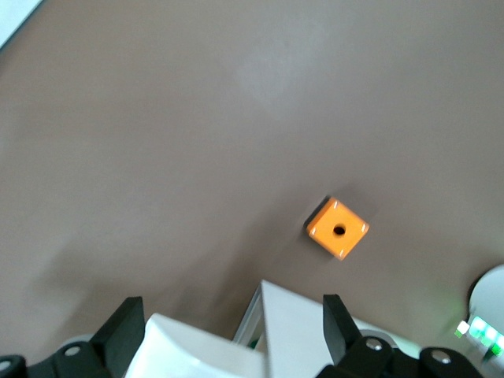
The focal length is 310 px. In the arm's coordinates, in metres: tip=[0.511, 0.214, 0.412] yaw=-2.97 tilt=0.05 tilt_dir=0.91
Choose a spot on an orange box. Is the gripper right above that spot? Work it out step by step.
Orange box: pixel (333, 224)
Where the gripper would land: (253, 189)
Error right in the image ≈ 0.136 m
Error up in the image ≈ -0.053 m
Image right, in the arm's axes = (cos(yaw), sin(yaw)) = (cos(-2.97), sin(-2.97)) = (-0.985, -0.171)
Image up, in the arm's axes = (-sin(yaw), cos(yaw)) = (0.171, -0.985)
Move = error right × image right + error up × image up = 0.136 × (-0.985, -0.171) + (-0.053) × (0.171, -0.985) = (-0.143, 0.029) m
Target = tip + move = (0.511, 0.214) + (-0.143, 0.029) = (0.368, 0.243) m
Distance to move = √((-0.143)² + 0.029²) = 0.146 m
Lined up (within 0.02 m)? 0.146 ≥ 0.02, so no
